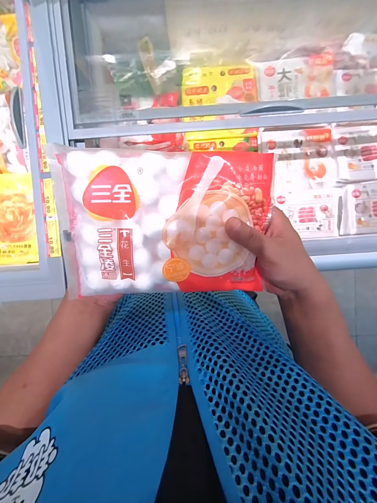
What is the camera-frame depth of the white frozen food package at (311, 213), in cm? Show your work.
Edges: (275, 205), (339, 205)
Real span parallel to the image plane ≈ 22.6 cm
Span in the image = 339 − 275 = 64 px
Focal length ≈ 240 px
Distance from the camera = focal length × real span / span in the image = 240 × 22.6 / 64 = 84.8 cm
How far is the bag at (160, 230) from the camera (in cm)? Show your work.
Edges: (58, 220), (268, 220)
Real span parallel to the image plane ≈ 23.3 cm
Span in the image = 268 − 58 = 210 px
Distance from the camera = focal length × real span / span in the image = 240 × 23.3 / 210 = 26.6 cm
